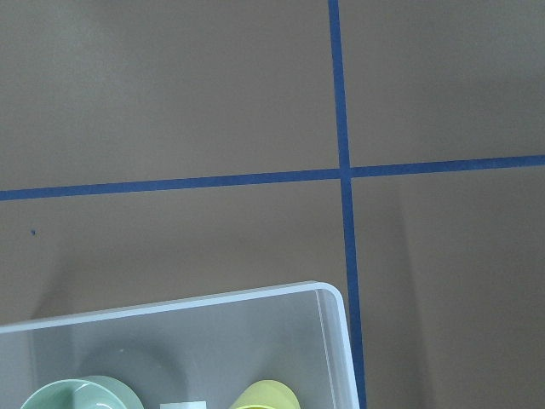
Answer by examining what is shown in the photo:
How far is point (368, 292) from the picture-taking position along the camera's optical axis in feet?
1.21

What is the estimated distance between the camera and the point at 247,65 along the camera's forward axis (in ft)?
1.29

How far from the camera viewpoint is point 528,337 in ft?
1.16

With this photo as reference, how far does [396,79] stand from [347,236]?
6.18 inches

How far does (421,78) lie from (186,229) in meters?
0.27

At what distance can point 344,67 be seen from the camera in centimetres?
38.4

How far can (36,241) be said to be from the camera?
398mm

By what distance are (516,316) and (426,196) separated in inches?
5.25

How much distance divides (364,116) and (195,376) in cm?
29.4

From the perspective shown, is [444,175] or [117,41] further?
[117,41]

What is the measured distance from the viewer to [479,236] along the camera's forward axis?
1.190 feet

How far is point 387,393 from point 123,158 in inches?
13.25

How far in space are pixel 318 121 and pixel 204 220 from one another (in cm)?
14.6

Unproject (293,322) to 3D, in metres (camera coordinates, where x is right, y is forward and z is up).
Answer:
(0.019, 0.370, -0.108)

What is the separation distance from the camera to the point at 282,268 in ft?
1.23

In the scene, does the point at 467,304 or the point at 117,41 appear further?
the point at 117,41

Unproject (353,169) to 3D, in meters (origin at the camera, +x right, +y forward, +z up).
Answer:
(0.077, 0.377, 0.035)

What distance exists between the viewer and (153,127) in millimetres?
396

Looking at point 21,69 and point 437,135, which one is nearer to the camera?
point 437,135

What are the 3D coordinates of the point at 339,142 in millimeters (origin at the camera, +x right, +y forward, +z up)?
(64, 380, 61)

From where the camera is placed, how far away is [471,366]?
1.165ft
